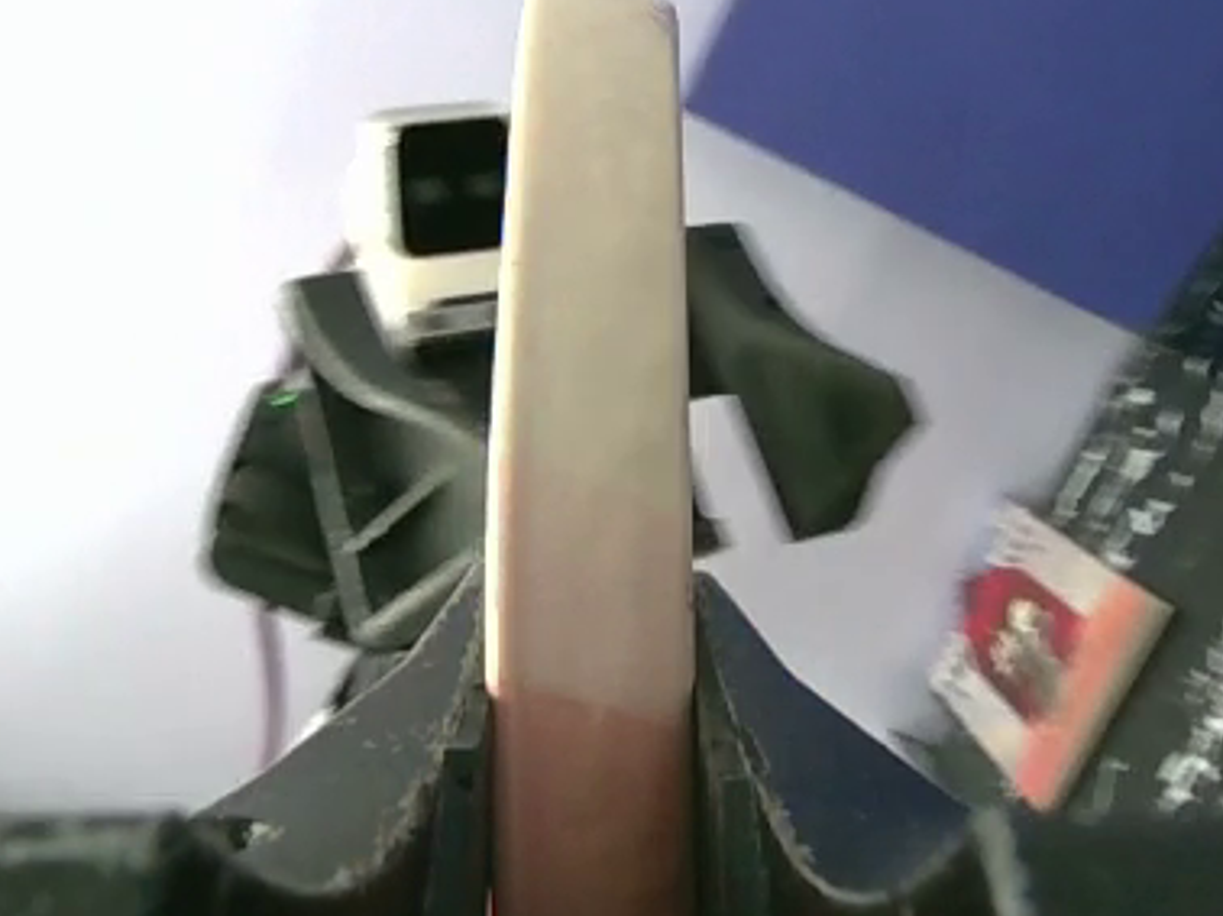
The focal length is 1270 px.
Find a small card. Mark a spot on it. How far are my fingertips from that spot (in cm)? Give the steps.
Where the fingertips would meet: pixel (599, 587), depth ≈ 14.9 cm
Small card: pixel (1059, 632), depth ≈ 70.7 cm
Forward = object depth - fingertip depth = 70.7 - 14.9 = 55.8 cm
Right of the fingertips ≈ 25.0 cm
Down from the fingertips ≈ 9.9 cm
Distance = sqrt(forward^2 + right^2 + down^2) = sqrt(55.8^2 + 25.0^2 + 9.9^2) = 61.9 cm
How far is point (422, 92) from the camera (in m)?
0.73
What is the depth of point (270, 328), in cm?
75.9
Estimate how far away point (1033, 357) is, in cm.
79.3
